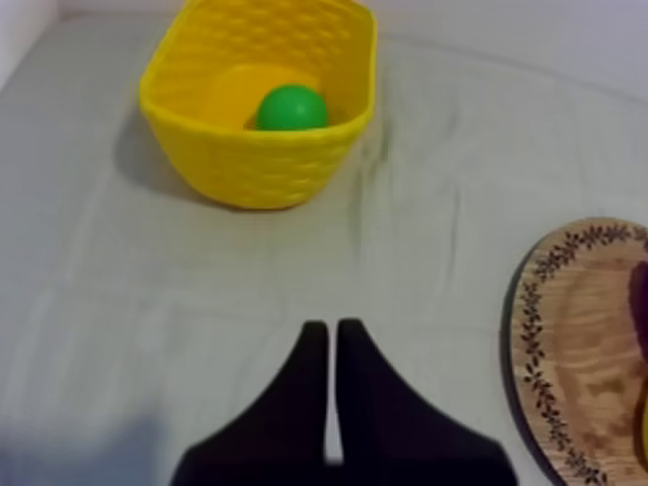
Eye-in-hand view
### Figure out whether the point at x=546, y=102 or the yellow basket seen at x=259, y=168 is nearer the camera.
The yellow basket seen at x=259, y=168 is closer to the camera.

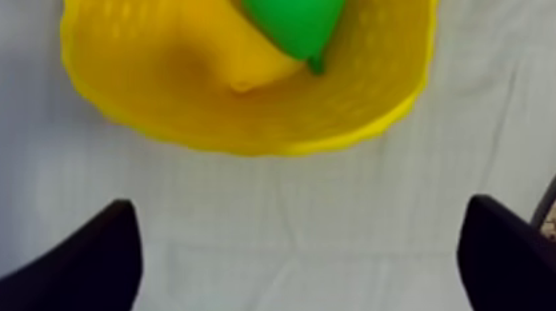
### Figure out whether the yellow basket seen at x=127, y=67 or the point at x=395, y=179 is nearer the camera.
The yellow basket seen at x=127, y=67 is closer to the camera.

